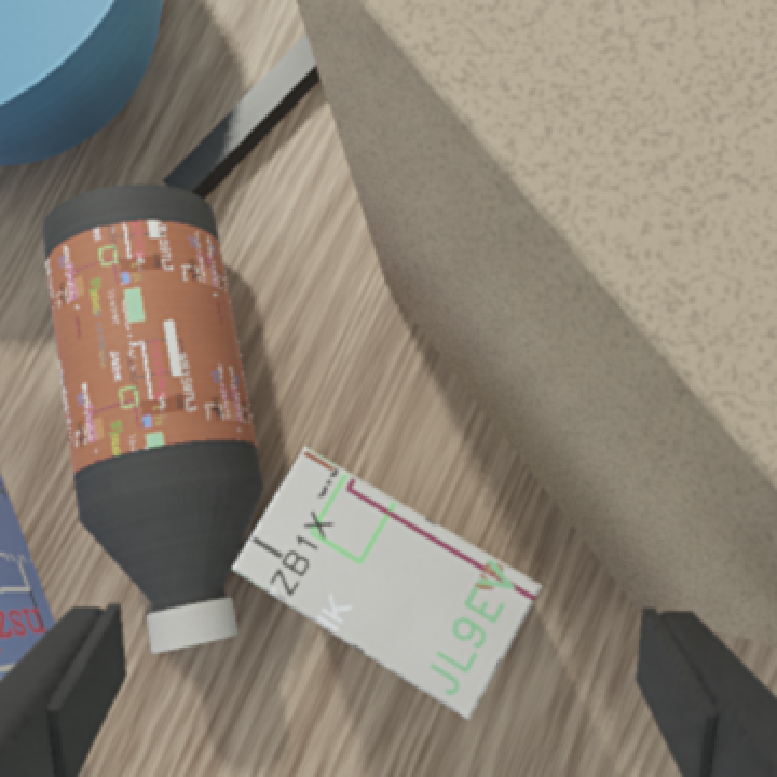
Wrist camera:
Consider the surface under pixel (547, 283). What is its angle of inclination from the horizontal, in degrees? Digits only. 90
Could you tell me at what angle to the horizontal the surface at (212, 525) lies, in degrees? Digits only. 54
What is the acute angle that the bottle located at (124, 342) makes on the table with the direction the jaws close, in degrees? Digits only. 78
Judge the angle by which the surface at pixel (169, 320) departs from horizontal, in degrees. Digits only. 33
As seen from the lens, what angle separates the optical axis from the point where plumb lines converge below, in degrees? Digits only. 13
